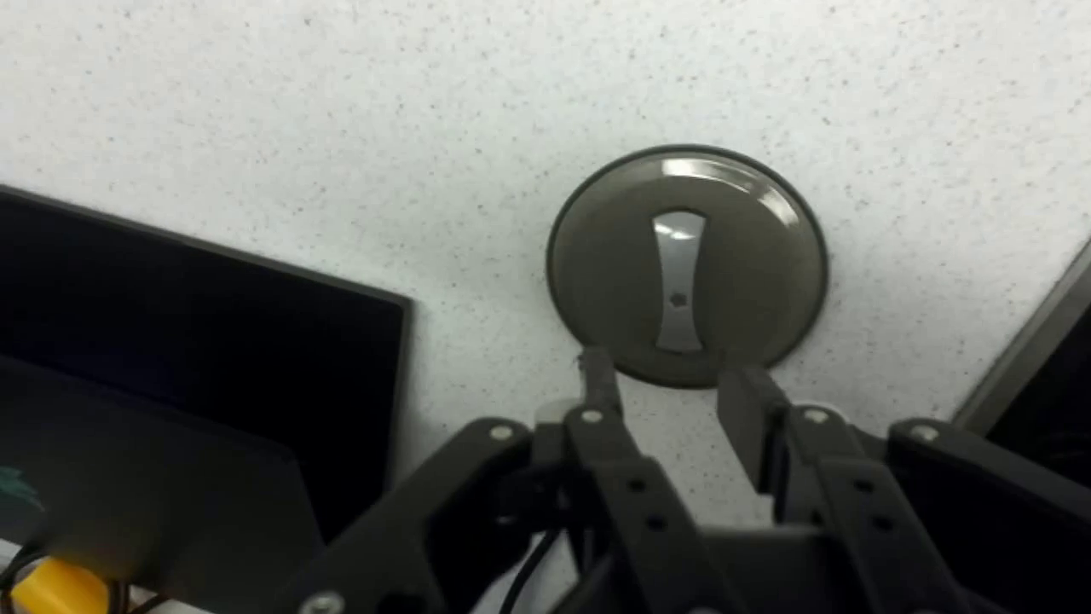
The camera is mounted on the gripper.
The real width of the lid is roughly 11.7 centimeters.
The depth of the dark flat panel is 29.7 centimeters.
